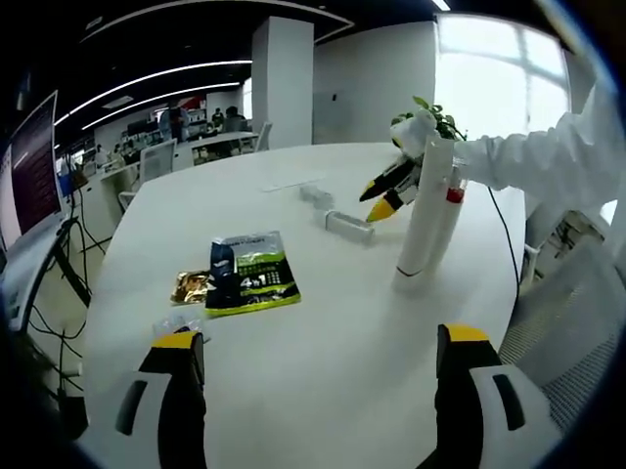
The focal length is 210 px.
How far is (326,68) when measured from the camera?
2861mm

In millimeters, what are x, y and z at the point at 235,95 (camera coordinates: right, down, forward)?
(-2300, -3889, 4487)

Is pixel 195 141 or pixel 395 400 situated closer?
pixel 395 400

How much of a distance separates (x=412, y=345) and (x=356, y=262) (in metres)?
0.146

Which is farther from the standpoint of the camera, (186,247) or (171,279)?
(186,247)

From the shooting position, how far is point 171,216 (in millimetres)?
417

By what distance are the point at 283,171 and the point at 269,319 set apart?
1.895 feet

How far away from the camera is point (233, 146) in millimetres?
2533

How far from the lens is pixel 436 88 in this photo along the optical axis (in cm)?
175.0

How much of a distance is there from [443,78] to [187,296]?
9.638 feet

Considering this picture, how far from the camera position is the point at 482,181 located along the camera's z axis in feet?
0.802

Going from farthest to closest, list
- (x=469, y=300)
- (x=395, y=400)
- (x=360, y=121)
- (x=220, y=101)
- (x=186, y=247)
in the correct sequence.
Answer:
1. (x=220, y=101)
2. (x=360, y=121)
3. (x=186, y=247)
4. (x=469, y=300)
5. (x=395, y=400)

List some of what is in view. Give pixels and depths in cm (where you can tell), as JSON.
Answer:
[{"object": "clear wrapper", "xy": [176, 320]}, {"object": "green sachet", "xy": [250, 274], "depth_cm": 26.9}, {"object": "small gold packet", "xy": [190, 284], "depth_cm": 24.5}, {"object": "red band", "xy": [455, 195]}, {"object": "white table", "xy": [341, 322], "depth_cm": 21.1}, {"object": "potted plant", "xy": [432, 117], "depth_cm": 23.9}]

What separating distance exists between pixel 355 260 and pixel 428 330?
5.80 inches

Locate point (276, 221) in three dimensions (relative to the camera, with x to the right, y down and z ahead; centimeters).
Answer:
(-8.0, -2.7, 39.4)

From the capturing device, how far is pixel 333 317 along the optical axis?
21.9 cm

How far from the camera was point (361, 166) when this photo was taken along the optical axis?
0.763 meters

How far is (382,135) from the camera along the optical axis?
2.641 meters
